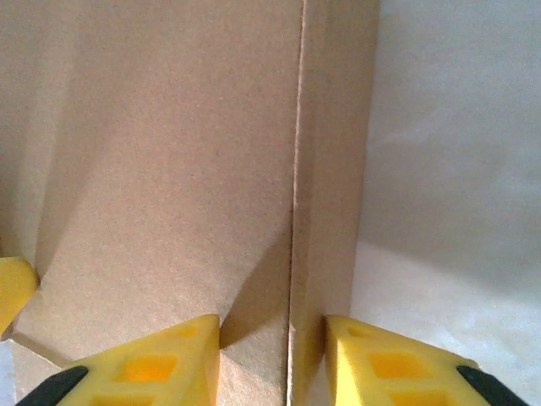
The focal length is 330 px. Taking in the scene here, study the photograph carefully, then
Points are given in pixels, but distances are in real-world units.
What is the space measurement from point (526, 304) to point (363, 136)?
0.071 meters

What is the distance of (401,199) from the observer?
112 millimetres

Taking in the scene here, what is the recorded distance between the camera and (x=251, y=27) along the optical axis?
8.2 cm

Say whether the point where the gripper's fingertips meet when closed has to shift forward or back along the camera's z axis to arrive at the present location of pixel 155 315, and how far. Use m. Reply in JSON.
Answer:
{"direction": "forward", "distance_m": 0.018}

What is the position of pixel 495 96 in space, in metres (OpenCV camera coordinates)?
(0.065, -0.032, 0.095)

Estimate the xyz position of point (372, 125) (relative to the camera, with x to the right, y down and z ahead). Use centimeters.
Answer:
(3.4, -2.7, 11.2)

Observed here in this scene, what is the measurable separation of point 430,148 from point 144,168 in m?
0.093

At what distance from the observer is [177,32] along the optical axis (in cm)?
9.7

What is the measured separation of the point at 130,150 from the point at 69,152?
3.9 cm

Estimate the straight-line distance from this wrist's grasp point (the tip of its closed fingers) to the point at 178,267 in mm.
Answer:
35

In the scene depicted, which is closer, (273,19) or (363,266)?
(273,19)

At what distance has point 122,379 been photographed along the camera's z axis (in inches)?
2.51

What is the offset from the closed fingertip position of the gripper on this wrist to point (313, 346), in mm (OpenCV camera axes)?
(10, 1, -7)

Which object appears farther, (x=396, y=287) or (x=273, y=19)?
(x=396, y=287)

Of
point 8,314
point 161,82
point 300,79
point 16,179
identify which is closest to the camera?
point 300,79

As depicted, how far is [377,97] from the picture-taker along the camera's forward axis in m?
0.110

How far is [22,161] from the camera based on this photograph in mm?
155

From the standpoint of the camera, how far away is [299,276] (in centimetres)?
8.0

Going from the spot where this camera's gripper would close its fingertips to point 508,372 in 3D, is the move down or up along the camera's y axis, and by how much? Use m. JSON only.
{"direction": "down", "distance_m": 0.017}

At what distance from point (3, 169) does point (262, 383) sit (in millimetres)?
165

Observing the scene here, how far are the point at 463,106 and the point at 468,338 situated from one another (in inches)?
2.94

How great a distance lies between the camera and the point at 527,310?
0.326 ft

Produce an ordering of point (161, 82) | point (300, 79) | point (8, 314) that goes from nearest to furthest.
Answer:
point (300, 79)
point (161, 82)
point (8, 314)

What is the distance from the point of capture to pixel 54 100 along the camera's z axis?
136 millimetres

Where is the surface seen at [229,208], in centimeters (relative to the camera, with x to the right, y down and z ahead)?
(-1.1, 0.1, 9.1)

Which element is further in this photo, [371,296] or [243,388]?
[371,296]
